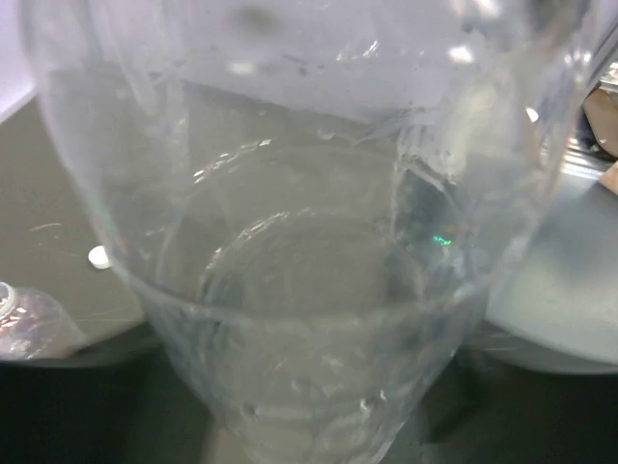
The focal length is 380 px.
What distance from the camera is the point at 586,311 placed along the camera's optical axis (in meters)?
0.589

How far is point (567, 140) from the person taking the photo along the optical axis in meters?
0.781

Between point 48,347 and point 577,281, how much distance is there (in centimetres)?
73.5

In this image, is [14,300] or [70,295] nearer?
[14,300]

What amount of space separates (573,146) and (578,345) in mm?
534

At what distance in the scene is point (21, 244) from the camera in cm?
52.0

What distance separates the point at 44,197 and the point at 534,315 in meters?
0.773

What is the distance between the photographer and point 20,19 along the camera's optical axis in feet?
2.247

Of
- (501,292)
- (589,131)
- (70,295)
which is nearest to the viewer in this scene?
(70,295)

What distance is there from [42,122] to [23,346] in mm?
545

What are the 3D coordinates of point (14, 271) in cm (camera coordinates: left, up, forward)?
(39.7, -5.1, 49.4)

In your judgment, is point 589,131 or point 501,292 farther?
point 589,131

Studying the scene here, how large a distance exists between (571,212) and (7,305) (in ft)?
2.845

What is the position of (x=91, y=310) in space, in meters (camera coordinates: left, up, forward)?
(0.285, -0.100, 0.478)

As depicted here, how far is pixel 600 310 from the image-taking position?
0.594 m

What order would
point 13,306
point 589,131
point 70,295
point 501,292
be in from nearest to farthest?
point 13,306, point 70,295, point 501,292, point 589,131

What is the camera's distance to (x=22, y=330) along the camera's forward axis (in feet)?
0.960

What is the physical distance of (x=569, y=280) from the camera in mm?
623

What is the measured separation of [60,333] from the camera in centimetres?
32.8

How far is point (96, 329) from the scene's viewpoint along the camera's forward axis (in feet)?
1.527

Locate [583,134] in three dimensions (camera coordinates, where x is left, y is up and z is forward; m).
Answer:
(-0.656, 0.238, 0.908)

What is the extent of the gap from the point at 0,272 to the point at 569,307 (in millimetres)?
823
